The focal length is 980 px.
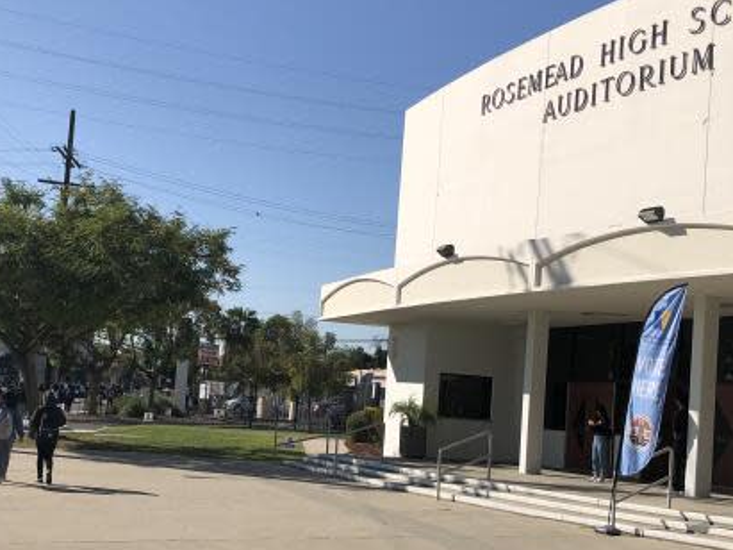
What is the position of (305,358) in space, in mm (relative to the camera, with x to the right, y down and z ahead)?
(-3417, 4680, 54809)

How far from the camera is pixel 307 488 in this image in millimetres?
17962

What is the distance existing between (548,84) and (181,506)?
12.3 meters

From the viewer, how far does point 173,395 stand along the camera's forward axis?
187 feet

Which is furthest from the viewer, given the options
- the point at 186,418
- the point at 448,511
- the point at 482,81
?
the point at 186,418

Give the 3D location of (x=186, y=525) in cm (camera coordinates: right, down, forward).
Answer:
(-229, 318, 1216)

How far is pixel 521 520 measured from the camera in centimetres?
1479

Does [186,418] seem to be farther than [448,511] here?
Yes

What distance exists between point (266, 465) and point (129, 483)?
6406 mm

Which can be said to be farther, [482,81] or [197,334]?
[197,334]

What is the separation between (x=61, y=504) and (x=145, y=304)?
13482 millimetres

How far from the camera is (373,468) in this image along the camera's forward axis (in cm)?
2081

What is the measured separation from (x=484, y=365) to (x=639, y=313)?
16.7 feet

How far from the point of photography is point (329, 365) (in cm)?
5532

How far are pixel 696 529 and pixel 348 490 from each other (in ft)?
22.5

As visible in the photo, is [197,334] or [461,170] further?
[197,334]

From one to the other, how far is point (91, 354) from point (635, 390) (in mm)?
37742

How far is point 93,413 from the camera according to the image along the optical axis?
49016 millimetres

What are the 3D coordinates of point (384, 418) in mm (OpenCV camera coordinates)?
(481, 3908, 26445)

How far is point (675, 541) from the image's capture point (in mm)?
13194

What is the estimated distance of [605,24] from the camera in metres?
20.1

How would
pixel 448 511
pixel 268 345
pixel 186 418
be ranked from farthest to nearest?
1. pixel 268 345
2. pixel 186 418
3. pixel 448 511

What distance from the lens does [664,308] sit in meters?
13.3
